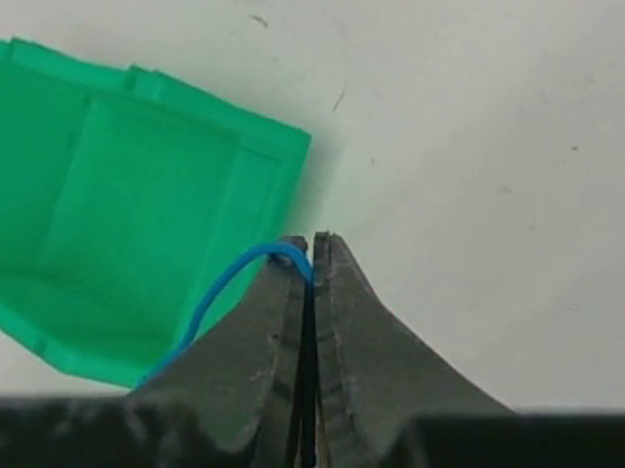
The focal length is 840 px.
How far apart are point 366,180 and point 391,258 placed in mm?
36

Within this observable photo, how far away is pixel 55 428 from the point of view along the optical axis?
34mm

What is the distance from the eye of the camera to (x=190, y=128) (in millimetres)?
418

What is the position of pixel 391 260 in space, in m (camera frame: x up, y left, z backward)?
(-0.010, -0.033, -0.348)

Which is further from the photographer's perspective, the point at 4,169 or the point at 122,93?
the point at 4,169

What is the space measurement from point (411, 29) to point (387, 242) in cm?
9.4

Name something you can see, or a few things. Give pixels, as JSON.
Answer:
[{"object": "blue wire", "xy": [213, 291]}]

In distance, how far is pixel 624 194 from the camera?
0.299 metres

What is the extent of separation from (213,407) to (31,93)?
0.385 m

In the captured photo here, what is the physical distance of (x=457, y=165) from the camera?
13.29 inches

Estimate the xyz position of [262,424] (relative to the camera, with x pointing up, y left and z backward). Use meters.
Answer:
(-0.016, 0.004, -0.073)

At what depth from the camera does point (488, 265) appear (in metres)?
0.323

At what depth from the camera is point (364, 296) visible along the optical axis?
0.112 m

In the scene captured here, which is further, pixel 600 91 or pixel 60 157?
pixel 60 157

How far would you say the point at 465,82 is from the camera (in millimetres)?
341

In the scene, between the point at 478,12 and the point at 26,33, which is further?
the point at 26,33

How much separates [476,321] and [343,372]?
0.243 metres

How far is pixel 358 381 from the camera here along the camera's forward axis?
3.32 inches
